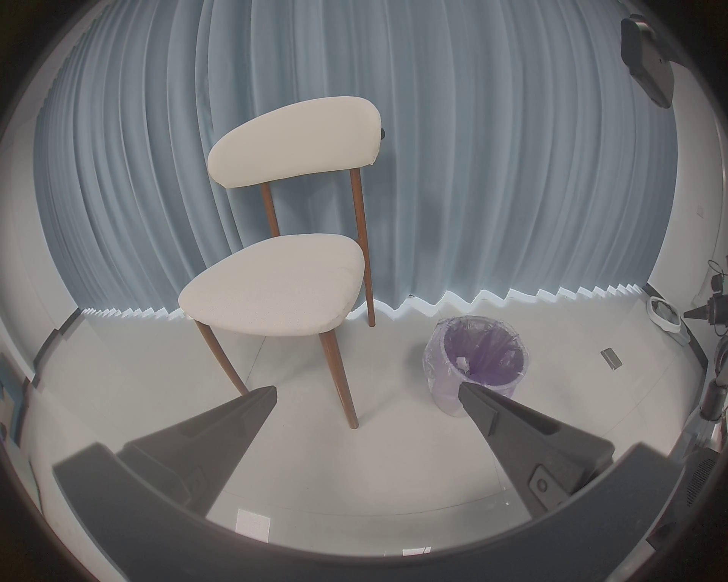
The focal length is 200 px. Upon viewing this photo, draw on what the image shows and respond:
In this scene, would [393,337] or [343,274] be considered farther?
[393,337]

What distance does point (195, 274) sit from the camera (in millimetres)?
757

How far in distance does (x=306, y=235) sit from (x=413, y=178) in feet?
1.35

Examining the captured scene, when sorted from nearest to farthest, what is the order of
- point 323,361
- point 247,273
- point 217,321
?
point 217,321 → point 247,273 → point 323,361

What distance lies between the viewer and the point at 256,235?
0.68m

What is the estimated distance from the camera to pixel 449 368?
39.3 cm

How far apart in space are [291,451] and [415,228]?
857 millimetres

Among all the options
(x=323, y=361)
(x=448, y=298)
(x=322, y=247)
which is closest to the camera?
(x=322, y=247)

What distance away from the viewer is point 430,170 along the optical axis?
591 mm

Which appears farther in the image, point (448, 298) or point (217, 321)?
point (448, 298)

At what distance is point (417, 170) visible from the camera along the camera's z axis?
607 mm

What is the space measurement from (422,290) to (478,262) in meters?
0.28

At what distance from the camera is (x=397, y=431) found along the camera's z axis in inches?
19.28

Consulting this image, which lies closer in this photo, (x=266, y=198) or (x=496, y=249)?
(x=266, y=198)

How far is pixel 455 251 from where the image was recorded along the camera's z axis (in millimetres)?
767

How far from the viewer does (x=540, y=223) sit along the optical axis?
650 millimetres

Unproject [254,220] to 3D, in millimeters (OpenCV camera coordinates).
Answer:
(-407, -264, 649)

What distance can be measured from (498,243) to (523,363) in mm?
567

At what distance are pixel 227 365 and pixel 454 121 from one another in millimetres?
1009

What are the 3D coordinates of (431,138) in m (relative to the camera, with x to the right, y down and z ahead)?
(0.224, -0.507, 0.528)

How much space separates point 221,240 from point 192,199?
0.20m

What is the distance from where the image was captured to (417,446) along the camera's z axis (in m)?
0.44

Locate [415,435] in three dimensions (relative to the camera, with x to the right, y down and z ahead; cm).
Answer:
(14.7, 41.0, 47.2)
